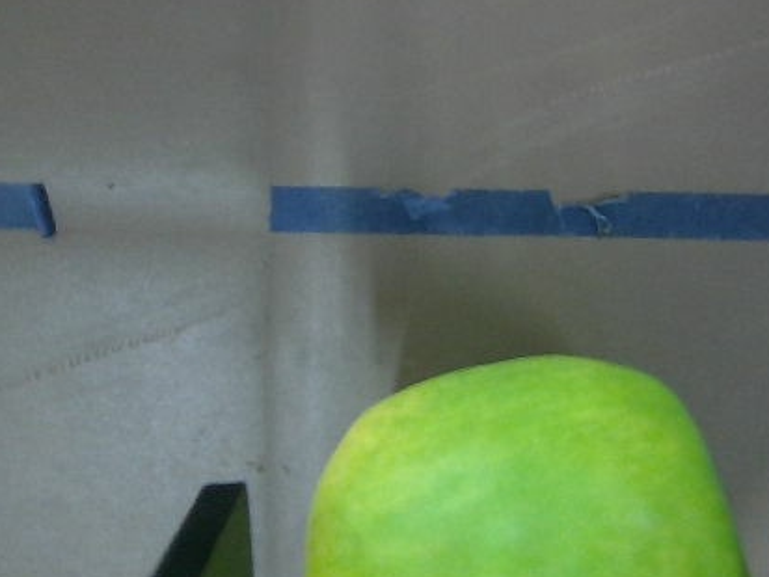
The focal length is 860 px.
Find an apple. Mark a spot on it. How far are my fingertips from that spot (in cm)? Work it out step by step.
Where the fingertips would meet: pixel (507, 499), depth ≈ 16.0 cm
Apple: pixel (533, 494), depth ≈ 15.2 cm
Forward = object depth − fingertip depth = 15.2 − 16.0 = -0.8 cm
Right of the fingertips ≈ 0.4 cm
Down from the fingertips ≈ -0.4 cm
Total distance = √(forward² + right² + down²) = √((-0.8)² + 0.4² + (-0.4)²) = 1.0 cm
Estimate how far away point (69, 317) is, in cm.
18.6
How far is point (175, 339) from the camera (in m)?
0.186
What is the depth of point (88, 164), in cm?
18.0
